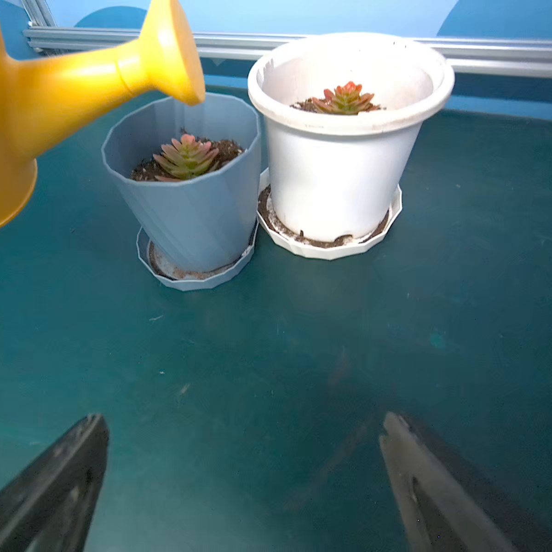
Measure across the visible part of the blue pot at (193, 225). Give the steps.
Real size ~ 12.6 cm
Edge pixels: (110, 178), (259, 184)
Size in the image = sqrt((259 - 110)**2 + (184 - 178)**2) = 149 px
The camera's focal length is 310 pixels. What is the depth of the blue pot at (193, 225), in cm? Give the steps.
Distance = focal length * real size / size in the image = 310 * 12.6 / 149 = 26.2 cm
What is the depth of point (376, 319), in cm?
29.7
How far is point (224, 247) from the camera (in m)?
0.304
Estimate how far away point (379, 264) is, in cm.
33.4
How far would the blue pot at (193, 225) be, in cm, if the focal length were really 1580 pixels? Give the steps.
Distance = focal length * real size / size in the image = 1580 * 12.6 / 149 = 133.6 cm
